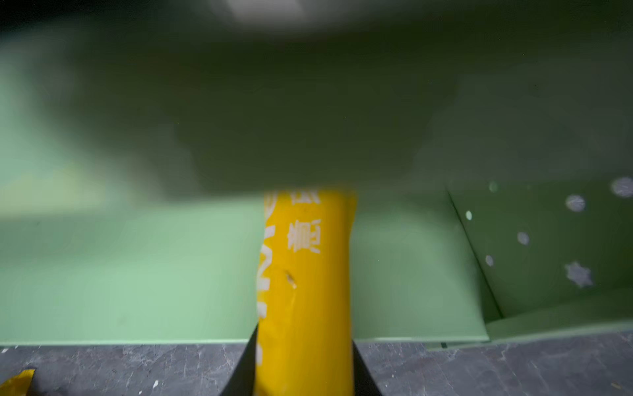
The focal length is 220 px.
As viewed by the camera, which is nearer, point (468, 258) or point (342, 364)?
point (342, 364)

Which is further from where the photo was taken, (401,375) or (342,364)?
(401,375)

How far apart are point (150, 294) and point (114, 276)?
38mm

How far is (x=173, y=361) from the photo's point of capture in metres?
0.248

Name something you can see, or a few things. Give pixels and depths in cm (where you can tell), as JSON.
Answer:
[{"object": "shelf", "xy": [137, 274], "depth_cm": 16.9}, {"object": "yellow bag", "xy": [305, 257]}]

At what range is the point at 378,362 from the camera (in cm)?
22.4

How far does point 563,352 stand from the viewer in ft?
0.697

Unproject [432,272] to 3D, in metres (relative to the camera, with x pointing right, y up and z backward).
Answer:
(0.086, -0.046, -0.146)

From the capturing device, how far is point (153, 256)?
17.5 centimetres

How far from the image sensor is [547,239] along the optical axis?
0.099 m

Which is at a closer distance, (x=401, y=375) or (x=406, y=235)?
(x=406, y=235)

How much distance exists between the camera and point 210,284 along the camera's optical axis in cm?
15.8

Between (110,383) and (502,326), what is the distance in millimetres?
365

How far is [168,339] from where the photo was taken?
0.143m

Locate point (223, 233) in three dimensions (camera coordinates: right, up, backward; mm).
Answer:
(-63, -27, -178)

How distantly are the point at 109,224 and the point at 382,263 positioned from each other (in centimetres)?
23.0

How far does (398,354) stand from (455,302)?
128mm

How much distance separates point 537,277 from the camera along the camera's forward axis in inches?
4.09
